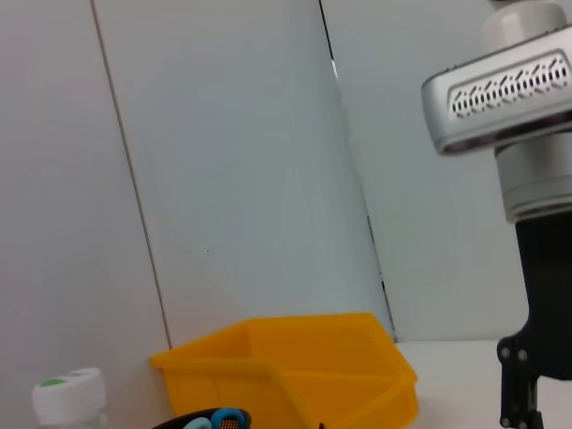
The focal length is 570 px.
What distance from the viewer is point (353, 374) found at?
1.863 feet

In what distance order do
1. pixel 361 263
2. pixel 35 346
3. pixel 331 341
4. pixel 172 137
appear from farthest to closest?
pixel 361 263, pixel 172 137, pixel 331 341, pixel 35 346

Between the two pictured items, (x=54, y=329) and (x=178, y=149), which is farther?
(x=178, y=149)

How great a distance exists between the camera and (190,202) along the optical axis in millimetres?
651

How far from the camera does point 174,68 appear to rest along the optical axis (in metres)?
0.67

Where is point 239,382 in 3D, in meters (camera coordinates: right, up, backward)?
(-0.040, -0.145, -0.491)

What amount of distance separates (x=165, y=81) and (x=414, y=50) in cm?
36.7

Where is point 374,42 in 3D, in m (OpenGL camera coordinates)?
(0.130, 0.254, -0.850)

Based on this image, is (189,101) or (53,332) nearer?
(53,332)

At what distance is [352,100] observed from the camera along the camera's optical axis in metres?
0.89

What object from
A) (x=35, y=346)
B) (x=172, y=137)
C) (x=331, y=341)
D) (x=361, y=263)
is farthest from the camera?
(x=361, y=263)

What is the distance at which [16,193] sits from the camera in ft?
1.68

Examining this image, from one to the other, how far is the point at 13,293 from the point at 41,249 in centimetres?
4.6

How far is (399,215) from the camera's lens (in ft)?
2.84

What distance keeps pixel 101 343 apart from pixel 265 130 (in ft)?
1.15

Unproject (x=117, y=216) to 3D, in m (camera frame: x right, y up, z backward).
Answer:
(-0.172, -0.002, -0.581)

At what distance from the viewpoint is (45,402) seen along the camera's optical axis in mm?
263

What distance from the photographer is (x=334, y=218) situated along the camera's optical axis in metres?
0.84

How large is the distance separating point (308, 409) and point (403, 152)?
0.41 m

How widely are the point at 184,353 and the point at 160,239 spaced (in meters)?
0.12

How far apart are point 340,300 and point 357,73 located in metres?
0.34

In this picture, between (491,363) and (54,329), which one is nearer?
(54,329)

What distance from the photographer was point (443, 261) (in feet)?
2.73
